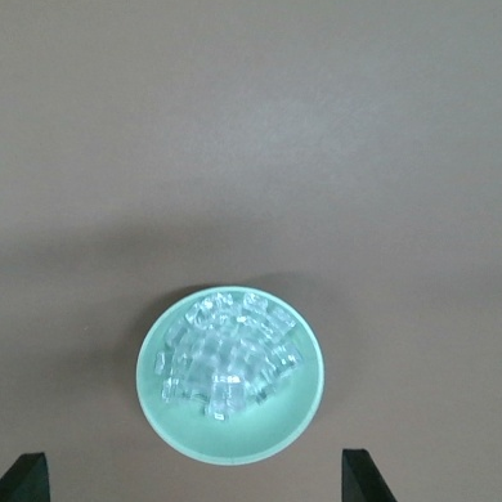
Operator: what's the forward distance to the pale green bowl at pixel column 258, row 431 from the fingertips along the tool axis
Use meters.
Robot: Approximately 0.210 meters.
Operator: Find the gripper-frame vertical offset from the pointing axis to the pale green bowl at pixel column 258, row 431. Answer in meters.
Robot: 0.083 meters down.
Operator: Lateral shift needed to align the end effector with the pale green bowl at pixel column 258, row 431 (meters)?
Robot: 0.036 meters to the right.
